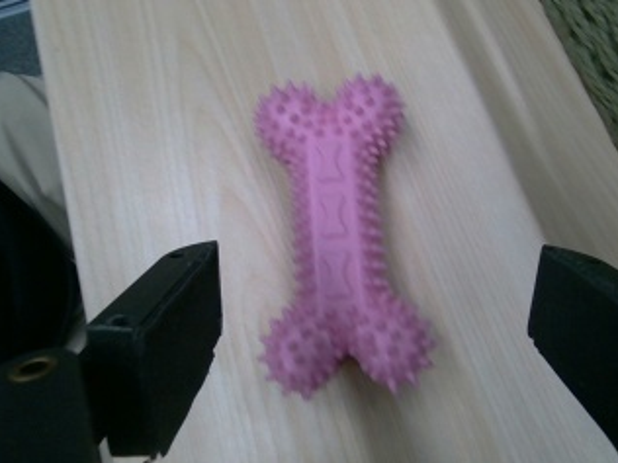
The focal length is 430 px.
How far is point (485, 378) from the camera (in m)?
0.157
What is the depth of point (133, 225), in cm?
18.3
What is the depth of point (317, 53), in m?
0.199
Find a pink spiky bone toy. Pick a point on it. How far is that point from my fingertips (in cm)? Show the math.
Where the fingertips would meet: at (367, 258), depth ≈ 11.2 cm
Pink spiky bone toy: at (347, 317), depth ≈ 13.9 cm
Ahead = object depth − fingertip depth = 13.9 − 11.2 = 2.7 cm
Right of the fingertips ≈ -0.4 cm
Down from the fingertips ≈ 2.1 cm
Total distance = √(ahead² + right² + down²) = √(2.7² + (-0.4)² + 2.1²) = 3.4 cm
